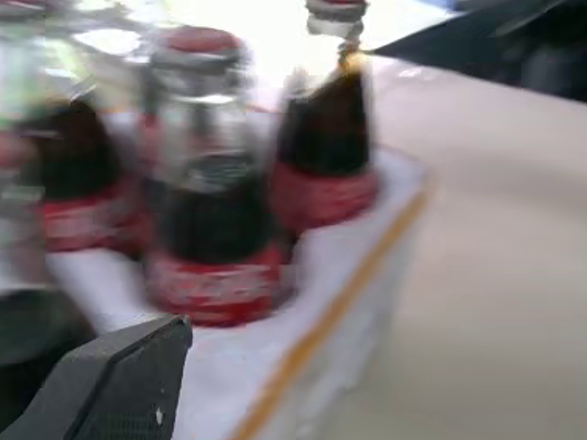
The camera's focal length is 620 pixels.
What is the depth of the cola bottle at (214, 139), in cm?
21.1
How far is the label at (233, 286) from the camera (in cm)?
23.1
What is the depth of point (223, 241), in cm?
21.0
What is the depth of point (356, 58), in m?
0.247
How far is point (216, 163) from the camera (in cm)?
20.2
